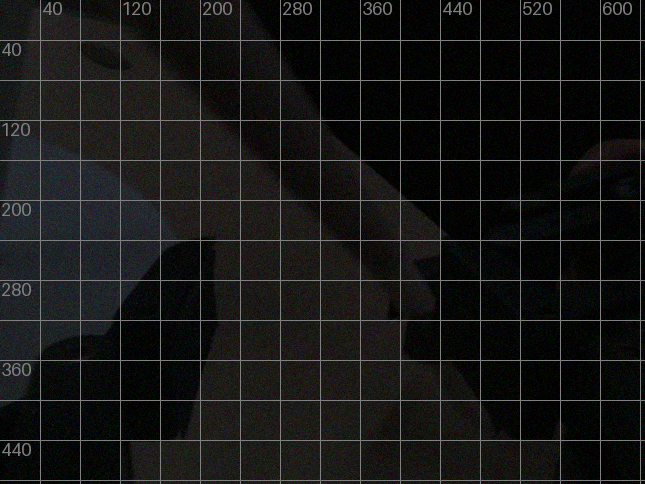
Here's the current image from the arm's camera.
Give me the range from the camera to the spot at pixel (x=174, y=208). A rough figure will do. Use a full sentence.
The range from the camera to the spot at pixel (x=174, y=208) is 301 mm.
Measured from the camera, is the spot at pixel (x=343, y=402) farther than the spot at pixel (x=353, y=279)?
Nope.
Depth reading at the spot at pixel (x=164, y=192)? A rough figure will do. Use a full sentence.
The range from the camera to the spot at pixel (x=164, y=192) is 308 mm.
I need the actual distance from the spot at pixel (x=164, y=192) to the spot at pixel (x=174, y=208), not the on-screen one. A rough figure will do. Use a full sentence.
Measured point to point, the spot at pixel (x=164, y=192) and the spot at pixel (x=174, y=208) are 17 mm apart.
